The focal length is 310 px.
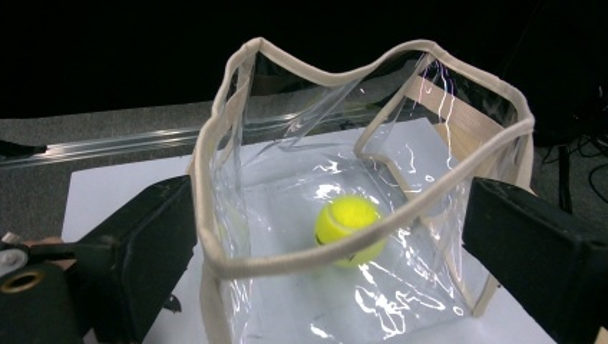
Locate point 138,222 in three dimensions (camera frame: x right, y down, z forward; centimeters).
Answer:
(-3.4, 1.1, 6.4)

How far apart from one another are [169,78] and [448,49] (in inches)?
46.72

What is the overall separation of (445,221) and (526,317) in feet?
0.40

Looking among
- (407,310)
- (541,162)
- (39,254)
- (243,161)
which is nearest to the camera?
(39,254)

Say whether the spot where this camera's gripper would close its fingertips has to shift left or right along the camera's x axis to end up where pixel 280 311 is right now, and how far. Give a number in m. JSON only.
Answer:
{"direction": "left", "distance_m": 0.031}

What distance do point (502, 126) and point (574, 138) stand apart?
1.53 metres

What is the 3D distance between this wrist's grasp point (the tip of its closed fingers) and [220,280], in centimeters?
5.3

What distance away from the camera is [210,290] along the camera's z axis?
4.81 inches

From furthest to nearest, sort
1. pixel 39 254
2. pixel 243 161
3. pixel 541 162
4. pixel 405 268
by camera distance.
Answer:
pixel 541 162, pixel 243 161, pixel 405 268, pixel 39 254

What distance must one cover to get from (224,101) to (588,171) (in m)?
1.70

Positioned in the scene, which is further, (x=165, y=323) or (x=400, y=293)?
(x=400, y=293)

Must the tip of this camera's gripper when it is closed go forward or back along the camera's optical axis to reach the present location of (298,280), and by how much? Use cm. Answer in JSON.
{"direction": "forward", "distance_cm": 21.1}

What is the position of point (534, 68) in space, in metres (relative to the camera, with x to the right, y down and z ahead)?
(0.904, -0.406, 1.211)

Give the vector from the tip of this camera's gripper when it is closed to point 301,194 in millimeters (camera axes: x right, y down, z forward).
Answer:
(-11, 22, 278)

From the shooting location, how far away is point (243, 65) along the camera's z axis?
9.35 inches

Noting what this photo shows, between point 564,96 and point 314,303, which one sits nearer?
point 314,303

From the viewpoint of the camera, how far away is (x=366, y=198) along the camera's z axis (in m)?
0.39

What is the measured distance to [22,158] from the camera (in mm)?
1174

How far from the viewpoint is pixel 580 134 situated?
1392mm

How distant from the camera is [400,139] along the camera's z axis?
0.46 m

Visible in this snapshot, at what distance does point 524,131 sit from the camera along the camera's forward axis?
0.21 metres

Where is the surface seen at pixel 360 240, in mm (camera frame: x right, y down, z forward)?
(22, 27, 121)

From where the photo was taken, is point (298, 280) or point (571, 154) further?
point (571, 154)

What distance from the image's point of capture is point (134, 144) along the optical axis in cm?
126.4

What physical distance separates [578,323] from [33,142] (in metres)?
1.65

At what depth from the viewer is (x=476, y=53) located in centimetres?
133.3

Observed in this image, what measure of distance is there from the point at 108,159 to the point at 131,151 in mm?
87
